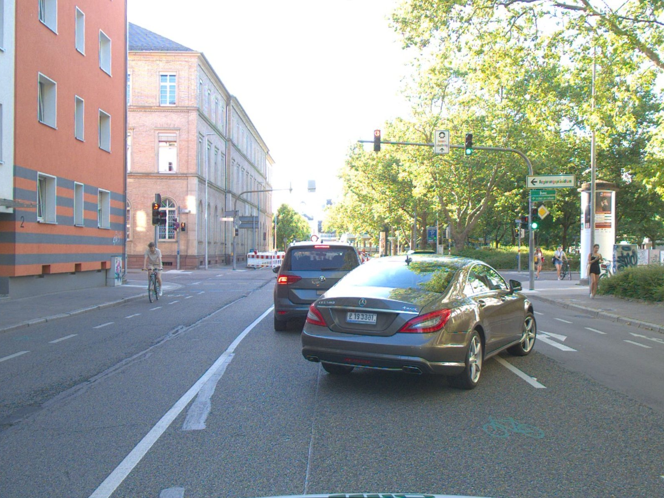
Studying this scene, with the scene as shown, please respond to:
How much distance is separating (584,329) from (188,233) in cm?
3413

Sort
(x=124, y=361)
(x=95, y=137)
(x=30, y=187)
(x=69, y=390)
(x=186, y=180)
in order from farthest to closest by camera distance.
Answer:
(x=186, y=180)
(x=95, y=137)
(x=30, y=187)
(x=124, y=361)
(x=69, y=390)

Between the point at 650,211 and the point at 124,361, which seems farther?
the point at 650,211

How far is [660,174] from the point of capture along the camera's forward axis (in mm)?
18286

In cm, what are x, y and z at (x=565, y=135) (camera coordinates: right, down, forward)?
(1600, -740, 4545)

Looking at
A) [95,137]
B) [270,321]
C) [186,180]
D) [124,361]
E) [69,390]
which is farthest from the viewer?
[186,180]

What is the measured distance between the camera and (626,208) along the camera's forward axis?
48.5m

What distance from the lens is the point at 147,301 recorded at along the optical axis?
2012cm

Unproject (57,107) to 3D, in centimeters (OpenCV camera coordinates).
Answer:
(-836, -412, 2060)

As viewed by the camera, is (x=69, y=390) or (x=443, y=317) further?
(x=69, y=390)

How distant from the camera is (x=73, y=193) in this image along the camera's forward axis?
71.9 ft

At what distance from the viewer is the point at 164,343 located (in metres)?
11.2

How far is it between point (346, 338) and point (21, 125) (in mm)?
14621

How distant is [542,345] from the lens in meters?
11.0

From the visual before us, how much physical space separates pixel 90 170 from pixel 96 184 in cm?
75

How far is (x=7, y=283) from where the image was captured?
1805 centimetres

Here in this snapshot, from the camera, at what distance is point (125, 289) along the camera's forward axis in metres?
24.8

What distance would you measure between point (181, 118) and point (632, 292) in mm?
32220

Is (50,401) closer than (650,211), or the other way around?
(50,401)

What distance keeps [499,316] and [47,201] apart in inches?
654

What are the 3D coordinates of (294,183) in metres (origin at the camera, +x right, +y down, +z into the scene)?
(-2.70, -4.52, 48.28)

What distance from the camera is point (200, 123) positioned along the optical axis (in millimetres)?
45338

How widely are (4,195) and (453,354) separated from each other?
573 inches
